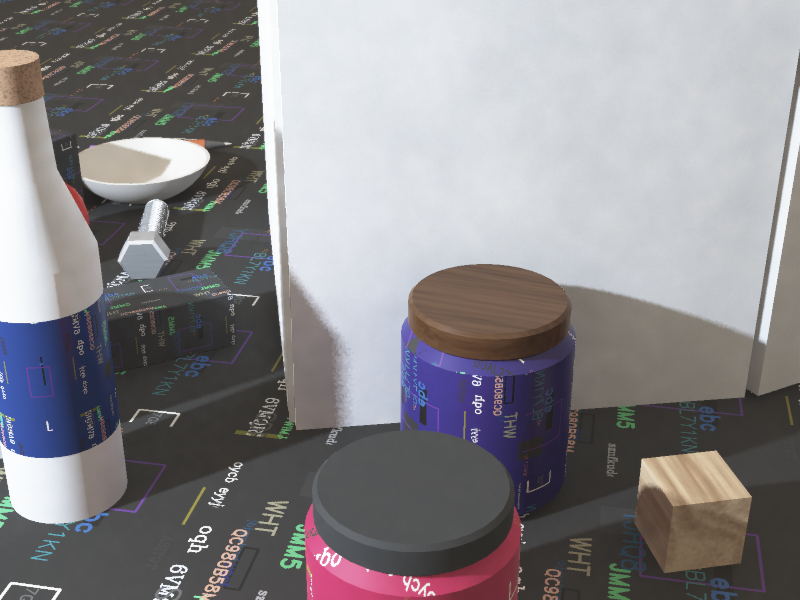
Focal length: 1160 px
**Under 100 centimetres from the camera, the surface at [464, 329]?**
yes

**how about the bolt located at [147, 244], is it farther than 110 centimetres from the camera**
no

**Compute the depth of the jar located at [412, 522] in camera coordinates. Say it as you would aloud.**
forty-four centimetres

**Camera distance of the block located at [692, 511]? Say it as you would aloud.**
fifty-four centimetres

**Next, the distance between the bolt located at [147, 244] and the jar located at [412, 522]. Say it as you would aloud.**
forty-five centimetres

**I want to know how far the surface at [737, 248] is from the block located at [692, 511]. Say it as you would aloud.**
eighteen centimetres

